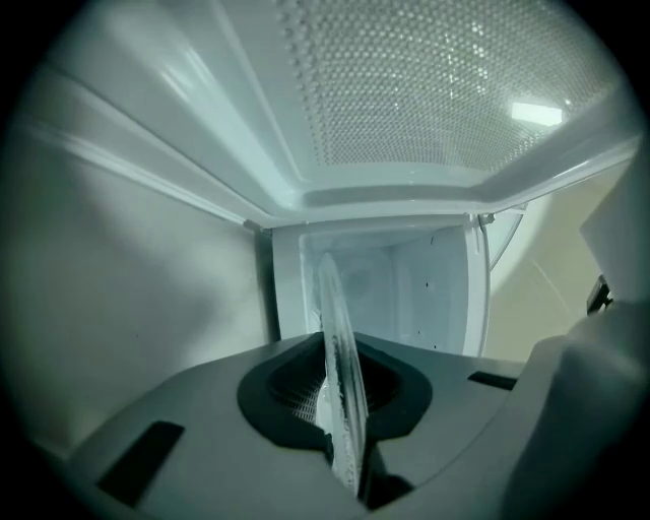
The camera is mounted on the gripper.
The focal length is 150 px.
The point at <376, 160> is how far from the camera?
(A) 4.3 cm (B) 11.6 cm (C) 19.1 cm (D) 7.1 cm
(D)
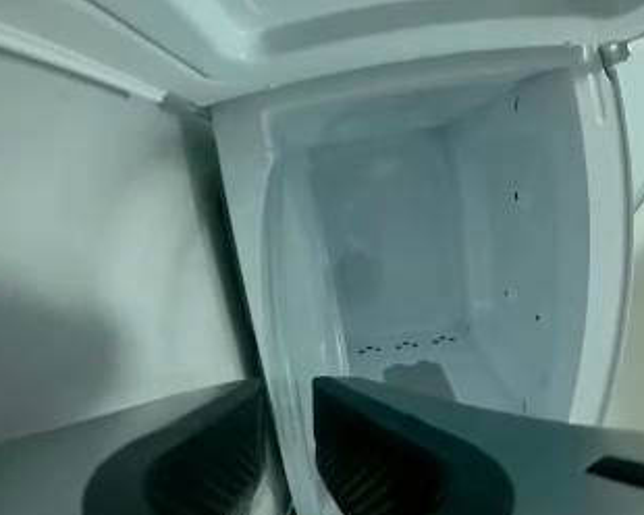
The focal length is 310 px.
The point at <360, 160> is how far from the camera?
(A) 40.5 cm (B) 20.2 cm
(A)
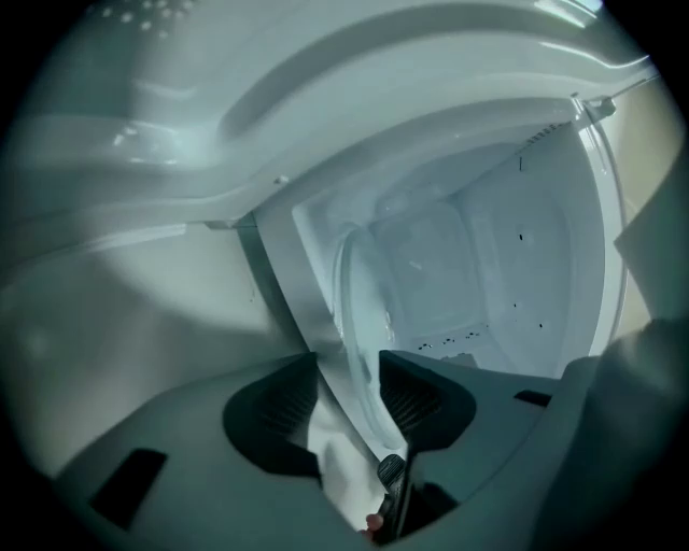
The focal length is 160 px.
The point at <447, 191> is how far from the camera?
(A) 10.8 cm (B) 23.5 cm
(B)
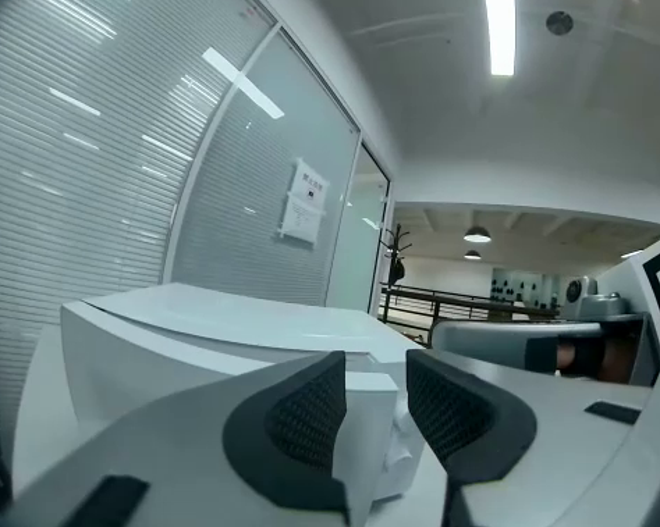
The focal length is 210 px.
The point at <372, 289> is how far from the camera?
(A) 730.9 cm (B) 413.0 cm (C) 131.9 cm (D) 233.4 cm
(D)
